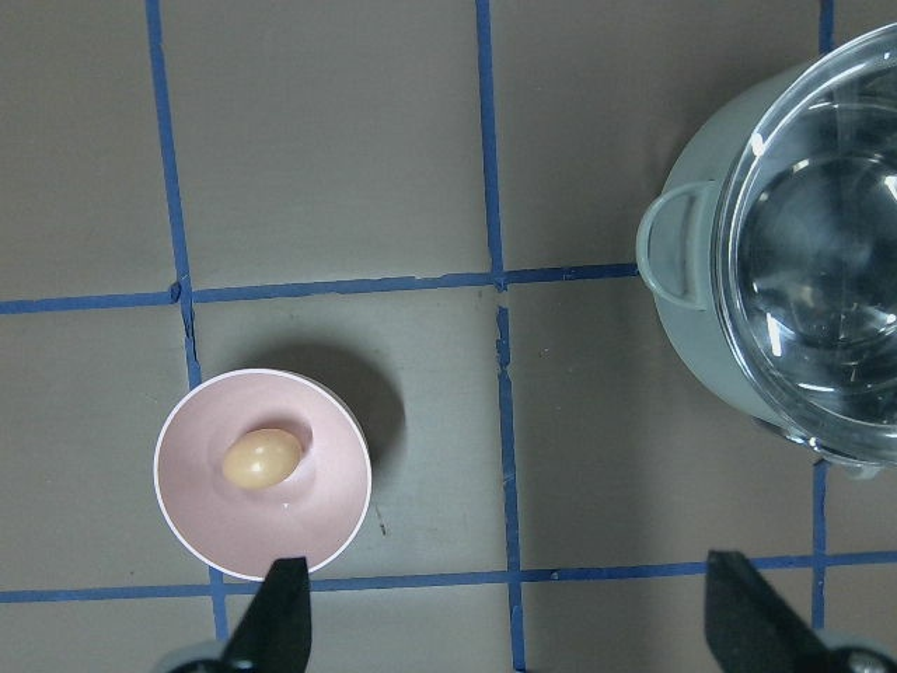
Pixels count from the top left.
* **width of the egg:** 2.2in
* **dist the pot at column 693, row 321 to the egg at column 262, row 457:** 12.2in
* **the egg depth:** 18.5in
